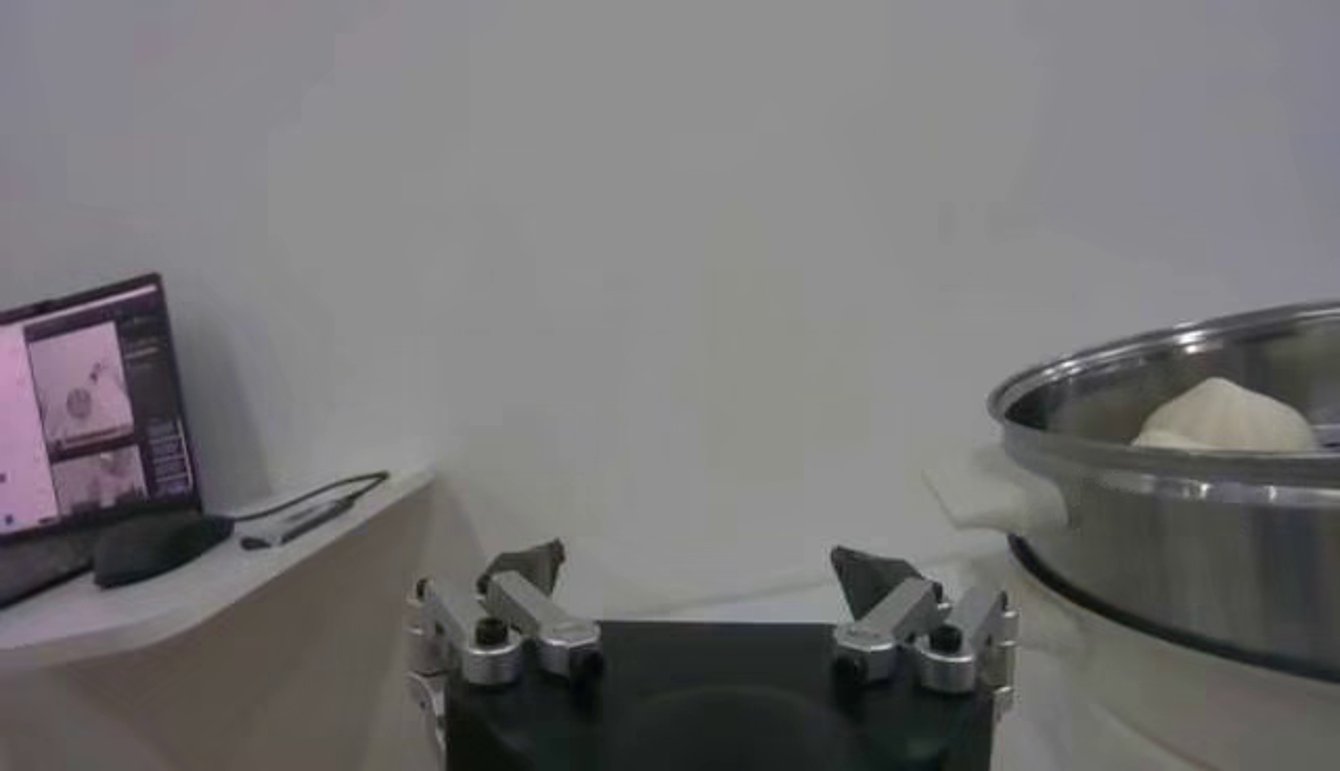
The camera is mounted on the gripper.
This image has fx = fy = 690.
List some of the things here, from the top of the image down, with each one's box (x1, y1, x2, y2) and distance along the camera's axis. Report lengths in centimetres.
laptop: [0, 274, 201, 608], 71.3 cm
stainless steel steamer pot: [925, 304, 1340, 681], 22.4 cm
white steamed bun: [1133, 377, 1319, 453], 35.4 cm
black computer mouse: [94, 511, 234, 589], 50.2 cm

